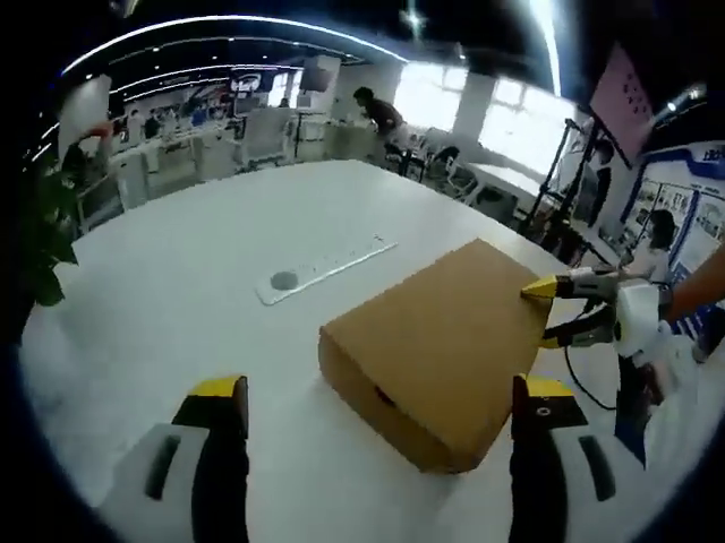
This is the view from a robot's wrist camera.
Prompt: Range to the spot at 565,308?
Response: 0.415m

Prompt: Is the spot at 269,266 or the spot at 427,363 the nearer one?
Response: the spot at 427,363

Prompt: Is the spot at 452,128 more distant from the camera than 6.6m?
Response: no

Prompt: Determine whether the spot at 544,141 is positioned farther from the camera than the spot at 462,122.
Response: no

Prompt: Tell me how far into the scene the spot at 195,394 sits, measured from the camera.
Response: 0.070m

